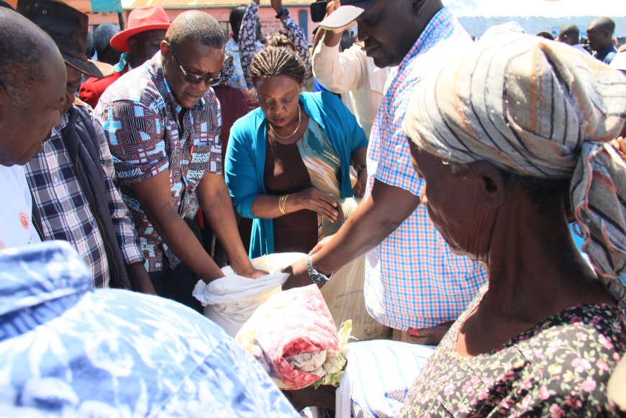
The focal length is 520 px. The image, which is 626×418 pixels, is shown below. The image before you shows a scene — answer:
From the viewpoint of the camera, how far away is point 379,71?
4070 millimetres

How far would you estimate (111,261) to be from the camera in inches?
84.8

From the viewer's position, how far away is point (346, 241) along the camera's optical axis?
7.04 feet

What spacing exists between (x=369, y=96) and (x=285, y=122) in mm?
1296

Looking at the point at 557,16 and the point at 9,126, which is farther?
the point at 557,16

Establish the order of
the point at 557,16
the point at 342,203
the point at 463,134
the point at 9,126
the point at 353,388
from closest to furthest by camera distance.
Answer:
1. the point at 463,134
2. the point at 9,126
3. the point at 353,388
4. the point at 342,203
5. the point at 557,16

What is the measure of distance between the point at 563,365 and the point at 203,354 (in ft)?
2.31

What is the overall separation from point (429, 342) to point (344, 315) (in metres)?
0.78

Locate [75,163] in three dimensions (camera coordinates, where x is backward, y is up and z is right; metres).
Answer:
(-1.98, 0.17, -0.90)

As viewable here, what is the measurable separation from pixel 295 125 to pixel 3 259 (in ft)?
8.78

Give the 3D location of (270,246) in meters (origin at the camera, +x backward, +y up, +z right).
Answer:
(-3.27, -0.23, -0.26)

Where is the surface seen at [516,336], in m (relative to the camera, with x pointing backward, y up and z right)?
(-1.15, -0.28, 0.45)

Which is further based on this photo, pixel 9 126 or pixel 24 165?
pixel 24 165

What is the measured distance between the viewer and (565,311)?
1082 mm

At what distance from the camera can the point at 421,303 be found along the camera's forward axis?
6.76 feet

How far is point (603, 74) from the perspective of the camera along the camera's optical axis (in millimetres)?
1059

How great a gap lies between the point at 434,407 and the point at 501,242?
1.36 ft

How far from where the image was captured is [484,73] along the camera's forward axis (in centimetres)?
104

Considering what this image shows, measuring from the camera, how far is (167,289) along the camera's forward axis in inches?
110

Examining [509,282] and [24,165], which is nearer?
[509,282]

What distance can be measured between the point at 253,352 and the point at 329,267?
60cm

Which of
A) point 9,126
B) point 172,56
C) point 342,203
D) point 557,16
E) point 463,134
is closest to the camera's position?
point 463,134

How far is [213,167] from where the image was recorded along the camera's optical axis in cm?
283
